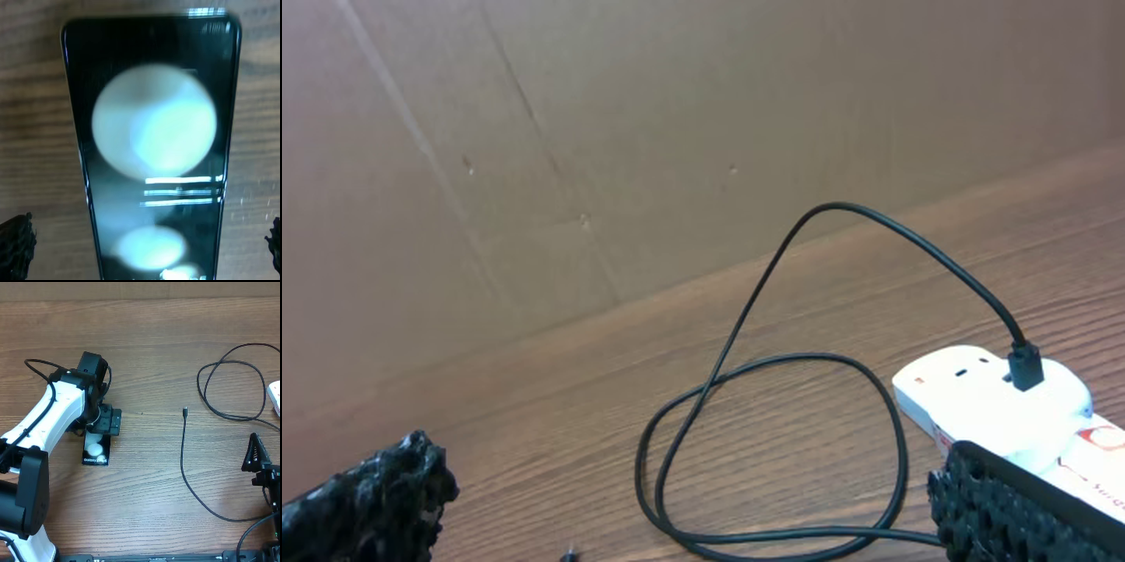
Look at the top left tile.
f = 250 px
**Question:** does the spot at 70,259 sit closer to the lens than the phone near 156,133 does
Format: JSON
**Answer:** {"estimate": false}

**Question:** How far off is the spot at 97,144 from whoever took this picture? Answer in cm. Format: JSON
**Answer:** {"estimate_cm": 12.2}

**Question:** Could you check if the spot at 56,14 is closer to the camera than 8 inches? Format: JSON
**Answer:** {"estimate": true}

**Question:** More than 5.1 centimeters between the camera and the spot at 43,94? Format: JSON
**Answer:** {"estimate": true}

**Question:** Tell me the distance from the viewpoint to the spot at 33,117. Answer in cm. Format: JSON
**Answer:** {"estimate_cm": 12.5}

